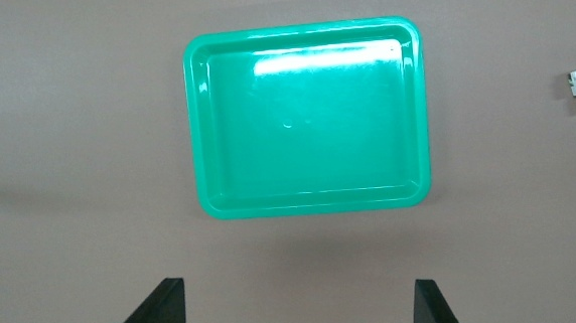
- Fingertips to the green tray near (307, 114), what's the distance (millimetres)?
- About 416 mm.
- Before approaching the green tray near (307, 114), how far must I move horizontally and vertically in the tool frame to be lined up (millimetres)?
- 16 mm left, 66 mm up.
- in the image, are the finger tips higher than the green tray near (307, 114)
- No.
